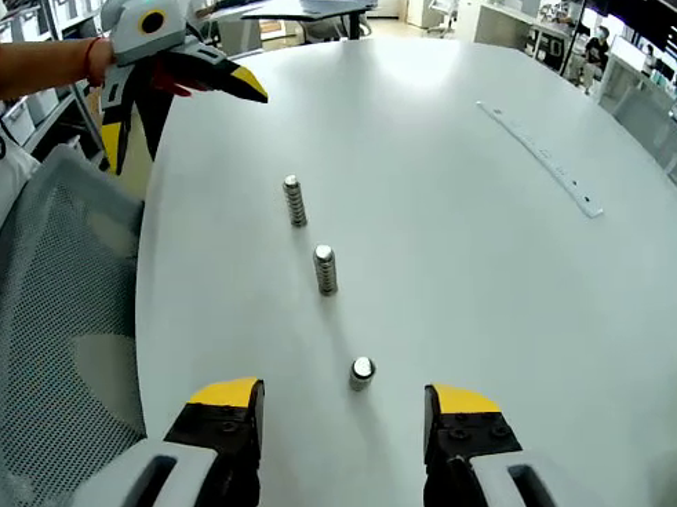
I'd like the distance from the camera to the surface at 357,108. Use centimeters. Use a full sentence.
The surface at 357,108 is at a depth of 42.4 cm.
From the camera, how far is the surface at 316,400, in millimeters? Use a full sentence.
From the lens, the surface at 316,400 is about 202 mm away.
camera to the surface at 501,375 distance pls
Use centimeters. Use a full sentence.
The z-distance from the camera to the surface at 501,375 is 20.5 cm.
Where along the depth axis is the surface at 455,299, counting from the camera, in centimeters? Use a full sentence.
Looking through the camera, the surface at 455,299 is about 24.6 cm away.
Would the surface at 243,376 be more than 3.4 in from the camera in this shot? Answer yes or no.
yes
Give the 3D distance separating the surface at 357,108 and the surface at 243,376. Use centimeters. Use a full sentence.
In the real scene, the surface at 357,108 and the surface at 243,376 are separated by 40.7 cm, point to point.
